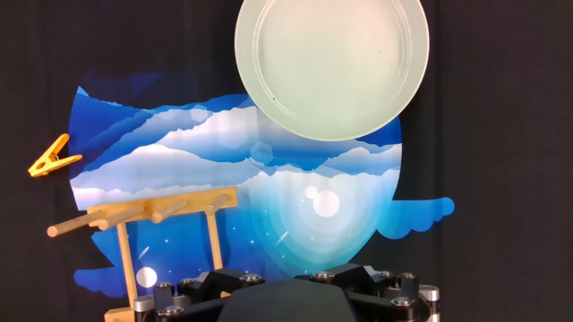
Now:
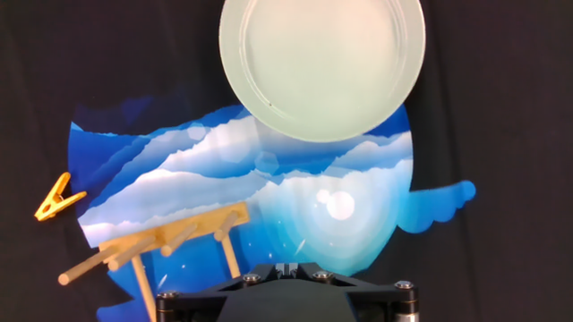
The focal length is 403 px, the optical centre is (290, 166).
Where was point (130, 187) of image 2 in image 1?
[126, 157]
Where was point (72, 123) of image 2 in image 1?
[79, 88]
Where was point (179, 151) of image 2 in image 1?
[179, 130]
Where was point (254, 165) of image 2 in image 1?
[250, 154]
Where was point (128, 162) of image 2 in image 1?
[128, 133]
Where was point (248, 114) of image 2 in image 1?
[252, 104]
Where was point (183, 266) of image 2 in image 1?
[166, 240]
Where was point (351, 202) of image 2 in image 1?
[336, 202]
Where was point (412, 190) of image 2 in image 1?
[395, 198]
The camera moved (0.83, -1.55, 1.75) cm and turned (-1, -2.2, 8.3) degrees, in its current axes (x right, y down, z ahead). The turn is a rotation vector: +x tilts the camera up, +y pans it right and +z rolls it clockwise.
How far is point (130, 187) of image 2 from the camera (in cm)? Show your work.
Same point in image 1: (126, 157)
Lens distortion: small
Without the rotation = (126, 157) rotated by (1, 2.2, -8.3) degrees = (144, 172)
Parallax in y = 172 - 187 = -15 px
Pixels from centre = 172 - 166 = 6 px
Depth = (focal length * move down - pixels from centre * move ahead) / parallax = (403 * (-1.55) - 6 * 1.75) / (-15) = (-624.65 - 10.5) / (-15) = -635.15 / (-15) = 42.3 cm
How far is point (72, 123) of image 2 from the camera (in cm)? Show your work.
Same point in image 1: (79, 88)
Lens distortion: small
Without the rotation = (79, 88) rotated by (1, 2.2, -8.3) degrees = (88, 112)
Parallax in x = 88 - 72 = 16 px
Pixels from centre = 88 - 290 = -202 px
Depth = (focal length * move right - pixels from centre * move ahead) / parallax = (403 * 0.83 - (-202) * 1.75) / 16 = (334.49 - (-353.5)) / 16 = 687.99 / 16 = 43.0 cm
